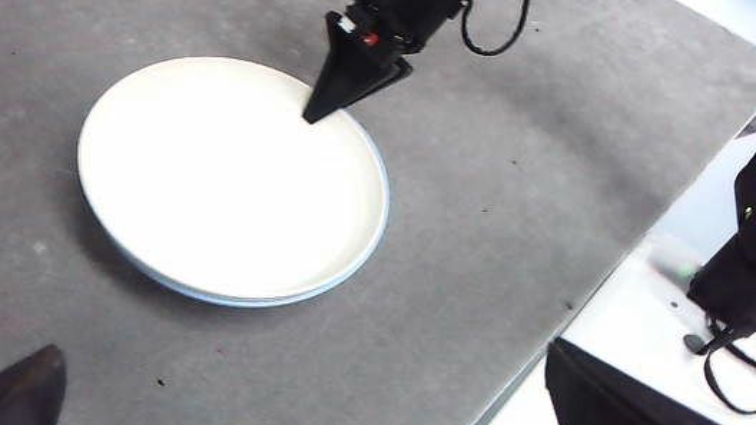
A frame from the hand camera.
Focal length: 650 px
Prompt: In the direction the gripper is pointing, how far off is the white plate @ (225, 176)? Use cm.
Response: 36.4

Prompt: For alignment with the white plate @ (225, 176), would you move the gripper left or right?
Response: left

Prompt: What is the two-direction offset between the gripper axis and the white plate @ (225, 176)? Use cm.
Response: 6.4 to the left; 8.2 down

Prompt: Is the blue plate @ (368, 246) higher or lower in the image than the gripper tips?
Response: higher

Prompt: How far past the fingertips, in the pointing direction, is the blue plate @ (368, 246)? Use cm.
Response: 31.9

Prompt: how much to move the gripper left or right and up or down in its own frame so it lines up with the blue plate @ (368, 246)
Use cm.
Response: 4.2 to the right; 12.1 down

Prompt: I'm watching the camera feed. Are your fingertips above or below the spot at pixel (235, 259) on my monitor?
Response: below

